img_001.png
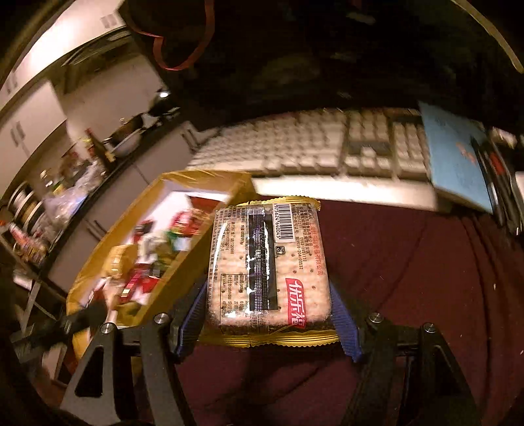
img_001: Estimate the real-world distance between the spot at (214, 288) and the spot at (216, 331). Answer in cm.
2.4 cm.
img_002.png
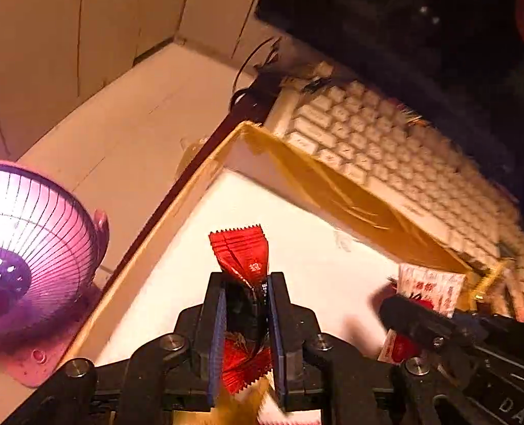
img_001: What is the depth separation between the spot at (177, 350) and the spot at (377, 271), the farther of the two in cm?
8.6 cm.
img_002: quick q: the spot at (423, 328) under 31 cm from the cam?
Yes.
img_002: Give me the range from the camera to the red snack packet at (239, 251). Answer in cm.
11.2 cm.
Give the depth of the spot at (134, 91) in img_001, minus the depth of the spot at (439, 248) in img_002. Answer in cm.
85.9 cm.
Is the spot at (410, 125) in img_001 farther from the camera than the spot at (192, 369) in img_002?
Yes.
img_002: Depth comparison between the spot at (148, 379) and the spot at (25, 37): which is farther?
The spot at (25, 37).
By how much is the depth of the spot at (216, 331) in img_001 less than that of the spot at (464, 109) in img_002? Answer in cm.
19.2 cm.
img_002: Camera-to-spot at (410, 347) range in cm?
15.2 cm.
